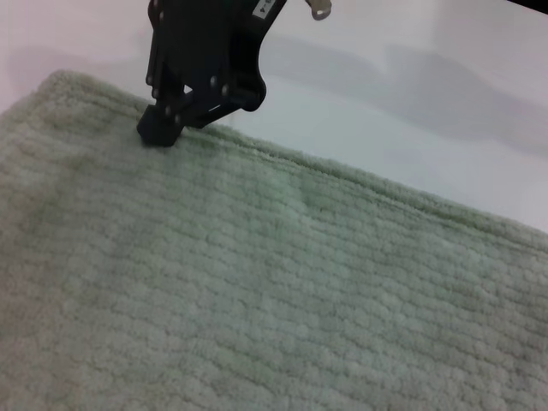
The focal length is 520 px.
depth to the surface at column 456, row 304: 27 cm
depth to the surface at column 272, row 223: 29 cm
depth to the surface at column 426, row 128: 38 cm
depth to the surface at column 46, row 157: 29 cm
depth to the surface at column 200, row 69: 25 cm
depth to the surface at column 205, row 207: 28 cm
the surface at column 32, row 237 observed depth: 25 cm
